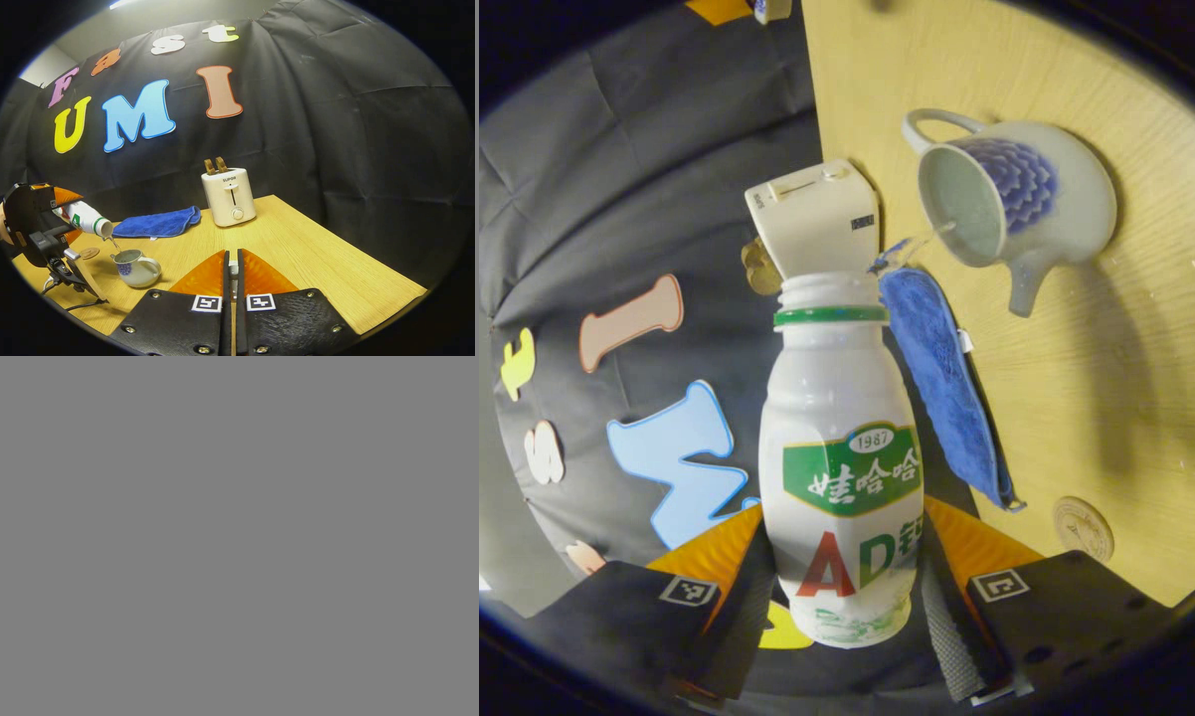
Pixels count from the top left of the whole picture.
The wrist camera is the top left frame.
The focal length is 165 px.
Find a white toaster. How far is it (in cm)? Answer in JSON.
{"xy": [227, 197], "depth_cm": 43.7}
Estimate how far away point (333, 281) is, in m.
0.15
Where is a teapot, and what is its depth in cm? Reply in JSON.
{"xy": [137, 269], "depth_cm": 19.8}
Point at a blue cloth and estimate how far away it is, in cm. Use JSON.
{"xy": [154, 222], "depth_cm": 49.3}
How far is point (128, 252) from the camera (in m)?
0.23
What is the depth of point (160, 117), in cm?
61.5
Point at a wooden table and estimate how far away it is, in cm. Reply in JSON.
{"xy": [310, 269], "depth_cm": 19.1}
